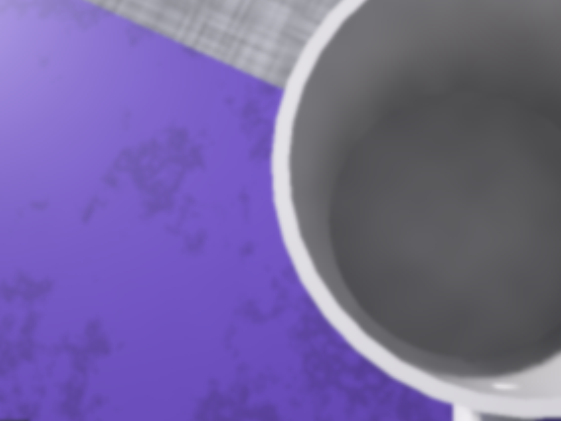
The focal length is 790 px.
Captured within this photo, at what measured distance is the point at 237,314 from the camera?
25.1cm

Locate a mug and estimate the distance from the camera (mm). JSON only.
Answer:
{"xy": [531, 187], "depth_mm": 239}

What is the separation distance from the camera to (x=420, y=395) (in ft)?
0.789

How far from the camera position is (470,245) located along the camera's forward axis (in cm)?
23.9

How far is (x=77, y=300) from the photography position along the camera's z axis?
0.847 ft

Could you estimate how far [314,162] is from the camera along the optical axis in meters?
0.188

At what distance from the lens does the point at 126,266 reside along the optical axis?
0.844 feet

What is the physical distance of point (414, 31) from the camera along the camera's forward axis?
0.180m

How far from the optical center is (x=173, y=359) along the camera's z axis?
252mm
